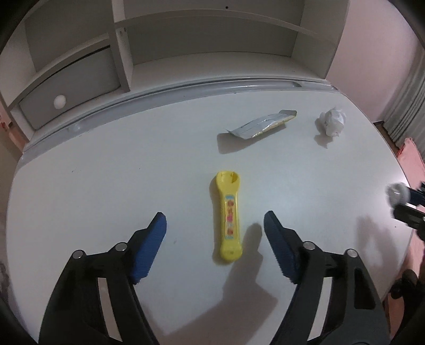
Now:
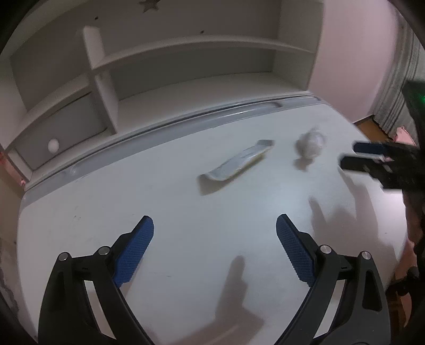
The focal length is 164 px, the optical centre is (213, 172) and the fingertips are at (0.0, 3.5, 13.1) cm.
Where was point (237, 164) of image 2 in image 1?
[259, 127]
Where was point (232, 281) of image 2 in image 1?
[246, 252]
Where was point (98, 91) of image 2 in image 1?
[117, 45]
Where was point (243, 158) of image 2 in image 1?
[266, 122]
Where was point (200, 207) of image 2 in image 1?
[219, 165]
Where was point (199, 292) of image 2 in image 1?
[207, 264]
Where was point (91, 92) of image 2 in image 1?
[109, 46]
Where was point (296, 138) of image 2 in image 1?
[316, 116]
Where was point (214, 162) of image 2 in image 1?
[235, 123]
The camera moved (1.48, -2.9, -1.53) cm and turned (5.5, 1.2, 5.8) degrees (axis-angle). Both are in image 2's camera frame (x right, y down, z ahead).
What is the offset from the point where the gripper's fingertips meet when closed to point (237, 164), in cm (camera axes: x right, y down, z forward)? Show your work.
Same point in image 1: (259, 127)
Lens distortion: too large to triangulate
Depth by eye ≈ 19.2 cm
Right of the camera = (x - centre x) · depth / focal length = (237 - 213) · 19.2 / 164 = 2.8 cm
Down from the camera = (y - centre y) · depth / focal length = (164 - 172) · 19.2 / 164 = -0.9 cm
From the fingertips = (right, down, depth) - fingertips = (2.8, -0.9, 19.2) - (0.0, 3.5, 13.1) = (2.8, -4.4, 6.1) cm
If I closed now, would that point be between the fingertips? no
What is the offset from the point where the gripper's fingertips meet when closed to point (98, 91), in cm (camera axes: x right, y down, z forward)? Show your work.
Same point in image 1: (117, 45)
Lens distortion: too large to triangulate
Depth by eye ≈ 17.9 cm
Right of the camera ≈ -17.2 cm
Down from the camera ≈ -12.2 cm
From the fingertips = (right, down, depth) - fingertips = (-17.2, -12.2, 17.9) - (0.0, 3.5, 13.1) = (-17.2, -15.7, 4.8) cm
If I closed now, would that point be between the fingertips? no
